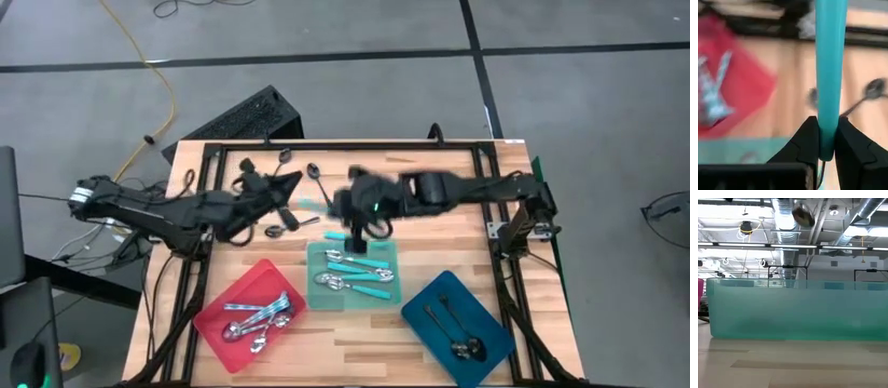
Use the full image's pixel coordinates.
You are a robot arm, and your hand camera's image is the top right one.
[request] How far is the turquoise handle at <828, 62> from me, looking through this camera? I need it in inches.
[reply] Roughly 2.9 in.
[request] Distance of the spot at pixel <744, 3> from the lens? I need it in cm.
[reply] Somewhere near 59.3 cm.
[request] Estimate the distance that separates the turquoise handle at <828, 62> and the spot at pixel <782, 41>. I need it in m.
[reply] About 0.496 m, straight-line.
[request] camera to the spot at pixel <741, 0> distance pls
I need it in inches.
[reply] Close to 23.4 in.
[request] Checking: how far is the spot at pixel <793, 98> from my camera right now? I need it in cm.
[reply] I'd say 46.1 cm.
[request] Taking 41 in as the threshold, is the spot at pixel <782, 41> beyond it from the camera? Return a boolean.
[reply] false
